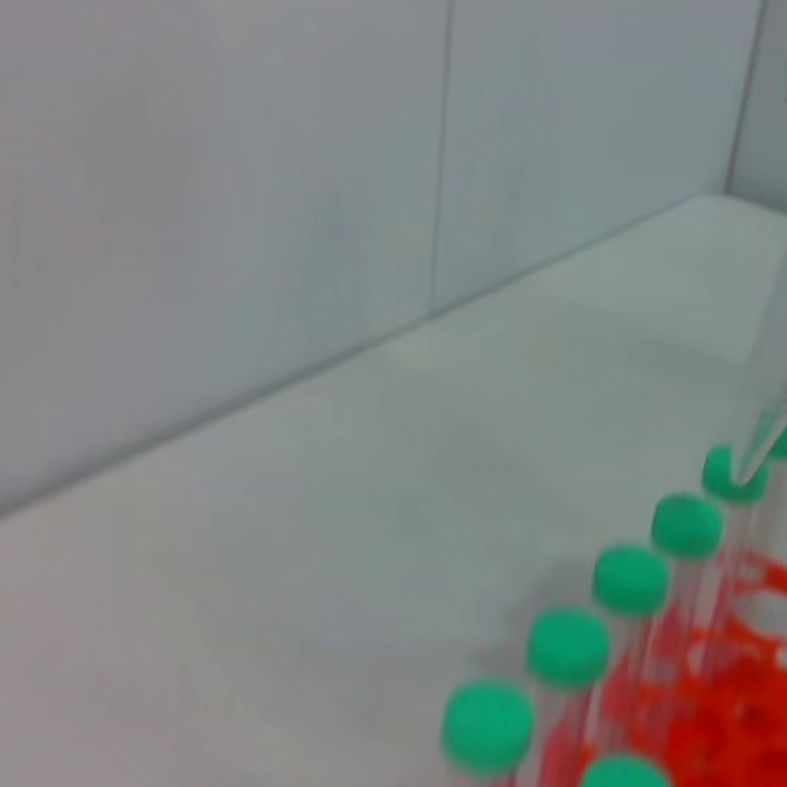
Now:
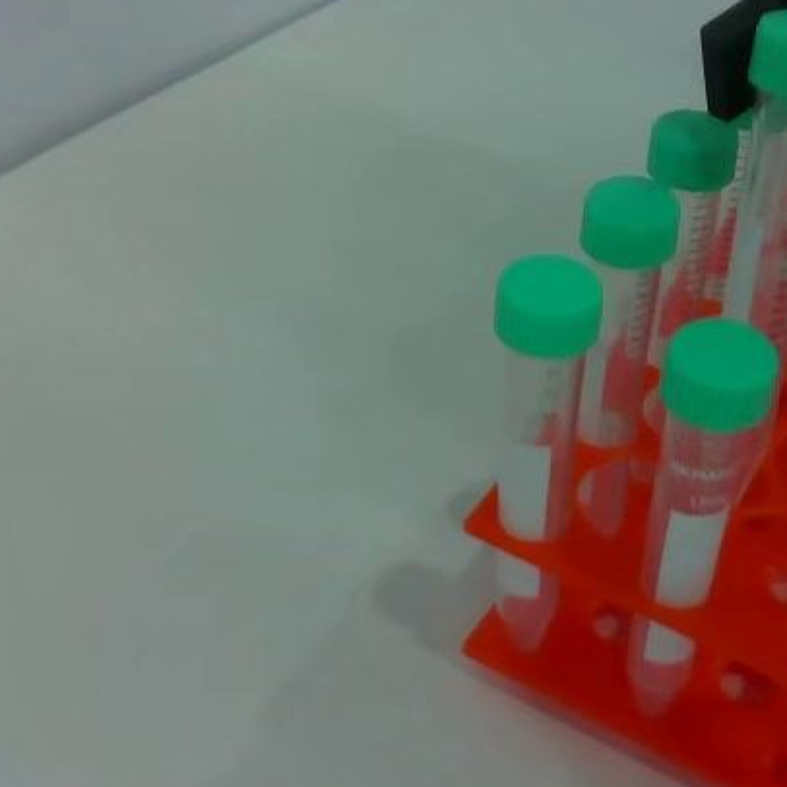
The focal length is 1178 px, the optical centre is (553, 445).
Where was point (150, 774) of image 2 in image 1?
out of view
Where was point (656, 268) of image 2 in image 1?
[587, 687]
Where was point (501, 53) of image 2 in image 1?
[500, 409]
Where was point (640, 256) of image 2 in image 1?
[574, 678]
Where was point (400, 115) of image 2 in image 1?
[404, 463]
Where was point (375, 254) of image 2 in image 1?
[364, 598]
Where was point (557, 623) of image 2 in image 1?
out of view
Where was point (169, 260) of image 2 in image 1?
[180, 593]
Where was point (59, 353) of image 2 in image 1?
[69, 680]
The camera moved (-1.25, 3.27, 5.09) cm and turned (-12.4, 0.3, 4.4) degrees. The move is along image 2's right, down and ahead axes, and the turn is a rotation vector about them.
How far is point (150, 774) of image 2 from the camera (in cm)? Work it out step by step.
In image 1: out of view, so can't triangulate
Depth ≈ 26.8 cm
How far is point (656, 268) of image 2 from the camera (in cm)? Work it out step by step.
In image 1: (587, 687)
Lens distortion: small
Without the rotation = (587, 687) rotated by (12.4, -0.3, -4.4) degrees = (589, 426)
Disparity in y = 426 − 268 = 158 px
Pixels from centre = 426 − 445 = -19 px
Depth = (focal length × move down − pixels from centre × move ahead) / disparity = (1178 × 3.27 − (-19) × 5.09) / 158 = (3852.06 − (-96.71)) / 158 = 3948.77 / 158 = 25.0 cm
